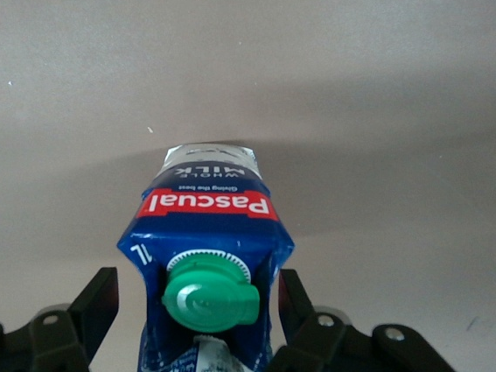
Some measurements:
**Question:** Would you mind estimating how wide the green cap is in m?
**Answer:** 0.034

